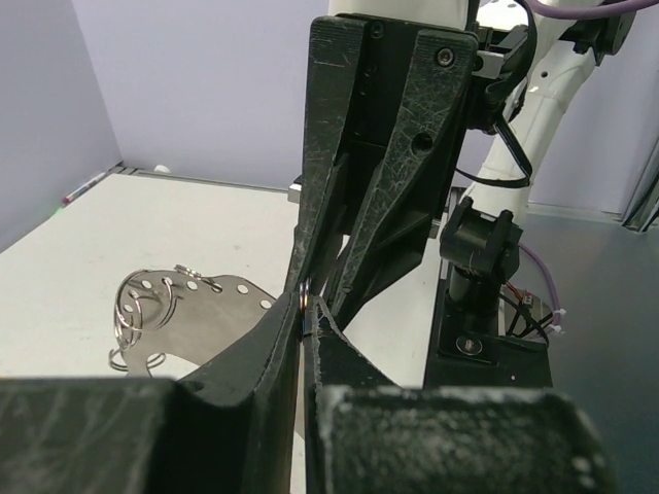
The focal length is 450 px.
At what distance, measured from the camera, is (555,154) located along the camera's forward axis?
2.454 ft

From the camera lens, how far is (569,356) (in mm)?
528

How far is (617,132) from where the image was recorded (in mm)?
702

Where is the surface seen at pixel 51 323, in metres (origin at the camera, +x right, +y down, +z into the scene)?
(-0.377, 0.104, 0.590)

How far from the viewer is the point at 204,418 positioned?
0.138ft

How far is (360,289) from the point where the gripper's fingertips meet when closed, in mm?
33

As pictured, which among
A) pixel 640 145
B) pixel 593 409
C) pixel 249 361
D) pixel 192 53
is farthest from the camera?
pixel 192 53

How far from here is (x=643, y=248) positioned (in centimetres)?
69.5

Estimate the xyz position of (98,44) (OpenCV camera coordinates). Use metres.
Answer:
(-0.461, -0.403, 0.873)

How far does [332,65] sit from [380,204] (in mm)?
60

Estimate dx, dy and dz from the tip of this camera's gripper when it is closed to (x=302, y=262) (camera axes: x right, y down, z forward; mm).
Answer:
(-2, -13, 18)

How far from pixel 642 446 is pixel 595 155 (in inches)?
18.43

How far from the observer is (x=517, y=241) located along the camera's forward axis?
505 mm

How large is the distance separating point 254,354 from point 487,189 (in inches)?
17.89

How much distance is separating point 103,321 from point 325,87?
0.539 meters

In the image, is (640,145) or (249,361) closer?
(249,361)

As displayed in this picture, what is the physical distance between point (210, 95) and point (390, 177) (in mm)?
790

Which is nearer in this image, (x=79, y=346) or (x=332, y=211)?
(x=332, y=211)

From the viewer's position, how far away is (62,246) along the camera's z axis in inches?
28.93

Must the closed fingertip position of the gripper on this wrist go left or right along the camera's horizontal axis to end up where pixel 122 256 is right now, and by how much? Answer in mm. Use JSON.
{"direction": "left", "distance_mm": 327}

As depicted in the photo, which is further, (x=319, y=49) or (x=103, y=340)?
(x=103, y=340)

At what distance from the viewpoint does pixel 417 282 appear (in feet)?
2.114

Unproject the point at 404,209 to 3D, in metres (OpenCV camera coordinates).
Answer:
(0.032, -0.016, 0.195)

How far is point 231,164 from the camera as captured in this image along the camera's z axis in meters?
0.947

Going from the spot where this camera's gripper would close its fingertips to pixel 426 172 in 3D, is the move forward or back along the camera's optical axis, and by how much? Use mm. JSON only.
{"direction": "forward", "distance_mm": 40}

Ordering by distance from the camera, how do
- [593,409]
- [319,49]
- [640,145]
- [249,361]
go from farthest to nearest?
1. [640,145]
2. [593,409]
3. [319,49]
4. [249,361]

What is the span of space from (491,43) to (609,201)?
582 mm
